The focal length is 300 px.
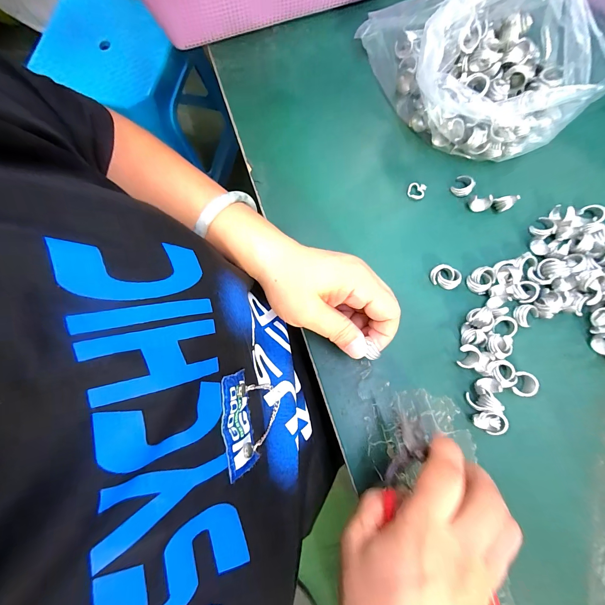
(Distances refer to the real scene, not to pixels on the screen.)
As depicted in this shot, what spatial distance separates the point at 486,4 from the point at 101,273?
36.5 cm

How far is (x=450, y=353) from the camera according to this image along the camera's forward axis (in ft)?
0.85

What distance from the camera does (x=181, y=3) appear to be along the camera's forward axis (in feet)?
0.88

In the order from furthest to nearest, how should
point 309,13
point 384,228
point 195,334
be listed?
point 309,13
point 384,228
point 195,334

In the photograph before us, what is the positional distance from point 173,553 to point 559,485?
0.914 feet

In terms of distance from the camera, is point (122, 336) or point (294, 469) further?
point (294, 469)

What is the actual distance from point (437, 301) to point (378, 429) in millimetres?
122

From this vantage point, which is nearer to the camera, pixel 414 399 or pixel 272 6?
pixel 414 399

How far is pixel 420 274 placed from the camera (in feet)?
0.90

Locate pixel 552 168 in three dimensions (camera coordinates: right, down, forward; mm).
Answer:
(250, -135, 303)

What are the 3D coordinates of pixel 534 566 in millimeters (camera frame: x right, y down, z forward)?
(172, 196, 225)

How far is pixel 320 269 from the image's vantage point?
0.687 feet

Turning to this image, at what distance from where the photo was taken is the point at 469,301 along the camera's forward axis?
26.7 centimetres

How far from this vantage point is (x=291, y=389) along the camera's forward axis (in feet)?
0.75

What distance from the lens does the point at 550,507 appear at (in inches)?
9.13

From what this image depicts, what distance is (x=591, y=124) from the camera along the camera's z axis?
0.32m

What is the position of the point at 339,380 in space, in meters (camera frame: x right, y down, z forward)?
(0.032, 0.066, 0.258)

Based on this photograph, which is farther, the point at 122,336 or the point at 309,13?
the point at 309,13

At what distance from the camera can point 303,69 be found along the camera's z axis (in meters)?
0.33

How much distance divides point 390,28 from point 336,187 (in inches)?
6.79

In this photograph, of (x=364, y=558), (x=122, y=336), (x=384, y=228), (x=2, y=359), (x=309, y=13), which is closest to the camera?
(x=2, y=359)

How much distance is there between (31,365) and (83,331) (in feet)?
0.06

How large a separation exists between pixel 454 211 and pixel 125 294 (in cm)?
28.7
